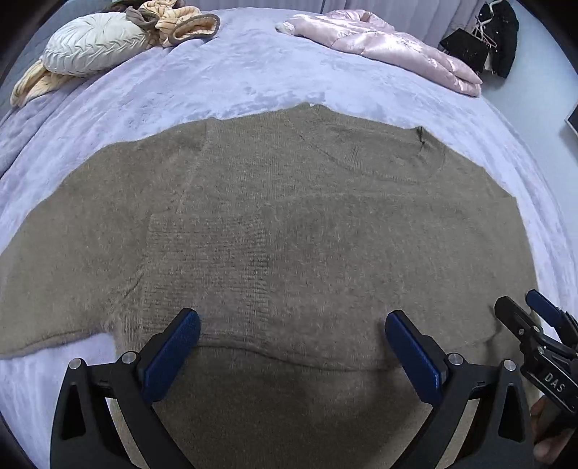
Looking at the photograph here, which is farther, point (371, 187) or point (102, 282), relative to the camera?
point (371, 187)

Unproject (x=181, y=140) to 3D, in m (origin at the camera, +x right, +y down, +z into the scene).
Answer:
(-0.091, -0.088, 0.154)

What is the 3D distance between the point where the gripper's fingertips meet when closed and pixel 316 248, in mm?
37

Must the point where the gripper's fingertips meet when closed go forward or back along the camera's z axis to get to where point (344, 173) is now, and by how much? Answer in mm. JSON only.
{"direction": "forward", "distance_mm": 32}

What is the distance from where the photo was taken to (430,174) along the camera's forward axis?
0.586 feet

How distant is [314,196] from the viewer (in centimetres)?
14.9

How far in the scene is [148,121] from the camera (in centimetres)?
17.2

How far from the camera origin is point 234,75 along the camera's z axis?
0.23m

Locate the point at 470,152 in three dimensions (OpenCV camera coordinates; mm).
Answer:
(260, -136, 224)

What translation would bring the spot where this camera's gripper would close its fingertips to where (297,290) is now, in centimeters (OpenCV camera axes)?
(0.3, -1.1, -1.2)

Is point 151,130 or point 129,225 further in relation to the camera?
point 151,130

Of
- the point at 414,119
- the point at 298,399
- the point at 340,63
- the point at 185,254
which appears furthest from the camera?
the point at 340,63

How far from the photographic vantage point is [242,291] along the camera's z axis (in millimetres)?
113

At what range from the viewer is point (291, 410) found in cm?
9.2

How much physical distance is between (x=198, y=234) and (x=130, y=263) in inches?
1.89

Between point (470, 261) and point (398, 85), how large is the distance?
1.022 ft

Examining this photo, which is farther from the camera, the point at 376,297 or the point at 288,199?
the point at 288,199

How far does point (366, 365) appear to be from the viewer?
10.5 centimetres

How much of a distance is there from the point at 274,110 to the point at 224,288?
0.600ft

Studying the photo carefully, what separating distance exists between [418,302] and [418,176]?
118mm

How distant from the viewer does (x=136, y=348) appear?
89 millimetres

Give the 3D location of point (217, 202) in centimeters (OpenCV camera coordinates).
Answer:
(-4.8, -2.8, 13.6)

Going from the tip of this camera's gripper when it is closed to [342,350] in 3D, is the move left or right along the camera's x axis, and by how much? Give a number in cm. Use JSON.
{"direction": "right", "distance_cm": 2.7}

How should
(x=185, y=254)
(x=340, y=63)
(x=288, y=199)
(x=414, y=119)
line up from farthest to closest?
(x=340, y=63)
(x=414, y=119)
(x=288, y=199)
(x=185, y=254)

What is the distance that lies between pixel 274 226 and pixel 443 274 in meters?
0.13

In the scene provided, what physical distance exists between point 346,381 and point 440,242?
0.402 ft

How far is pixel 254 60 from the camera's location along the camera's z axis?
0.25 metres
